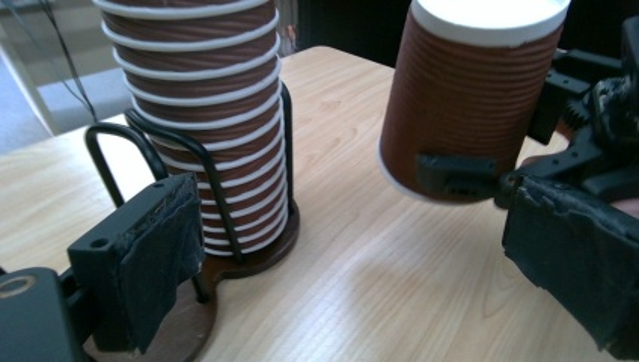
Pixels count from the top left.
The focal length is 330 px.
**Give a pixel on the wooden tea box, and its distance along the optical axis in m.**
Can't see any wooden tea box

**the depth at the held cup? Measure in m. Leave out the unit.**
0.15

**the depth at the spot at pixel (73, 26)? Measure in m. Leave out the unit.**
1.19

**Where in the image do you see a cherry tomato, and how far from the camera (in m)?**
No cherry tomato in view

